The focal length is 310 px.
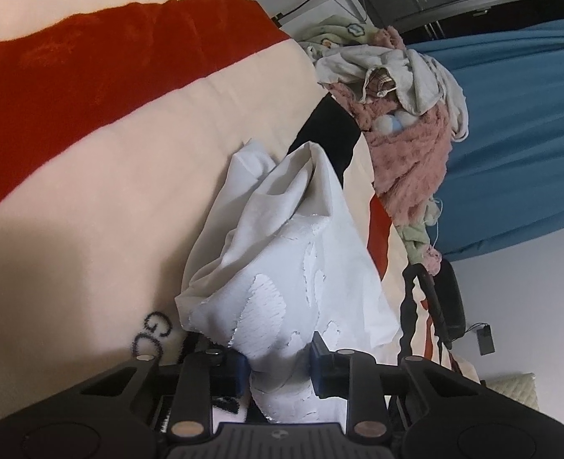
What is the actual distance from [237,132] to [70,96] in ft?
0.458

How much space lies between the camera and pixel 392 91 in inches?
38.28

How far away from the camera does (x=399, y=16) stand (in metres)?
1.233

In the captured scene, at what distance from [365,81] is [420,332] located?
2.689 feet

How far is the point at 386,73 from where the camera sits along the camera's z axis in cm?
91.6

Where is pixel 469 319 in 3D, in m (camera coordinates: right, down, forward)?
(1.153, 0.520, 1.596)

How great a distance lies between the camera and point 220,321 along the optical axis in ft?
0.356

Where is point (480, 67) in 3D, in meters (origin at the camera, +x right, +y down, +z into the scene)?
(0.962, -0.829, 1.147)

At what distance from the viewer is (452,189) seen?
1.644 meters

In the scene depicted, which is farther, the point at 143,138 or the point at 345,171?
the point at 345,171

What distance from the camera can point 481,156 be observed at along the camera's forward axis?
4.796 ft

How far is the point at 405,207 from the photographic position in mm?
1121

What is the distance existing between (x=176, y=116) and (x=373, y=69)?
0.945m

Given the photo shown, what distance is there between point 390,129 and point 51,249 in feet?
3.578

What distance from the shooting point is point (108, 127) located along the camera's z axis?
141mm

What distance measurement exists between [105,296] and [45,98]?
4.02 inches

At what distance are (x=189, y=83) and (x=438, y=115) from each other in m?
1.023

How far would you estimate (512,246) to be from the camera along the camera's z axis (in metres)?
1.735

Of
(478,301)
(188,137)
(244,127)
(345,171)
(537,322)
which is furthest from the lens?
(478,301)

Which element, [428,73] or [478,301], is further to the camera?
[478,301]

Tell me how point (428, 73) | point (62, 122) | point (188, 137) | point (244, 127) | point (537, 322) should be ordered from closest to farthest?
point (62, 122), point (188, 137), point (244, 127), point (428, 73), point (537, 322)

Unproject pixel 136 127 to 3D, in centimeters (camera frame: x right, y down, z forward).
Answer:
(-8.3, -6.0, 15.9)

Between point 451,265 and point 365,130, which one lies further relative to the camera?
point 451,265
